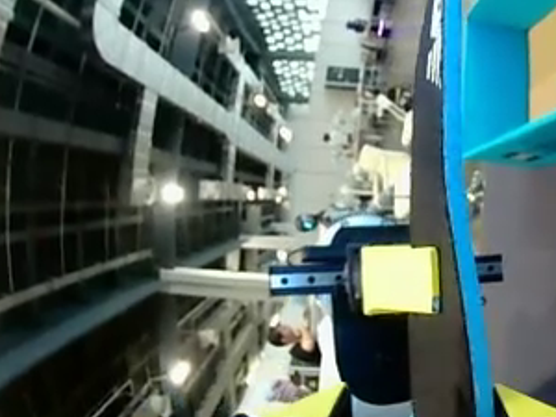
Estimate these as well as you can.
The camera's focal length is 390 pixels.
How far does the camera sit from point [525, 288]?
About 0.59 metres.
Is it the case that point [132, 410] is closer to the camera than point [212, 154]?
yes
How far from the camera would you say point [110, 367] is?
5.23 metres or so.
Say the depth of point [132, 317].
Approximately 5.87 metres.
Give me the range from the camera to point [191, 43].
Maybe 6.86 metres.
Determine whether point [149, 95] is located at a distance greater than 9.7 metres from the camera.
no
